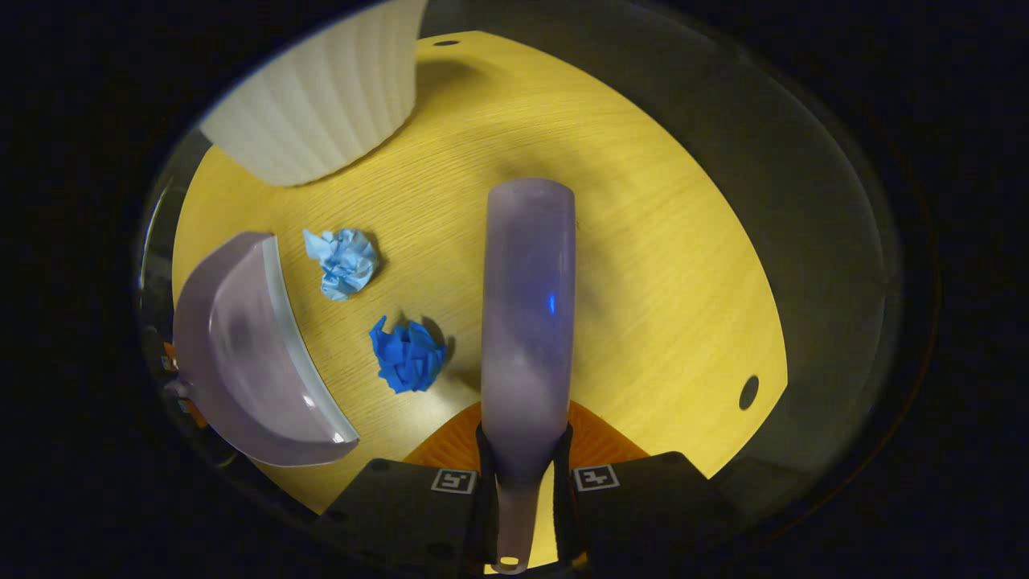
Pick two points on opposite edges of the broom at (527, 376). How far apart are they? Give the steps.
Actual span ≈ 3.5 cm
Opposite edges: (480, 375), (569, 377)
Apparent span = √((569 - 480)² + (377 - 375)²) = 89 px
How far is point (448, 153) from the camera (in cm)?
16.9
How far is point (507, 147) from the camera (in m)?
0.179
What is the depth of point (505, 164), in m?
0.177
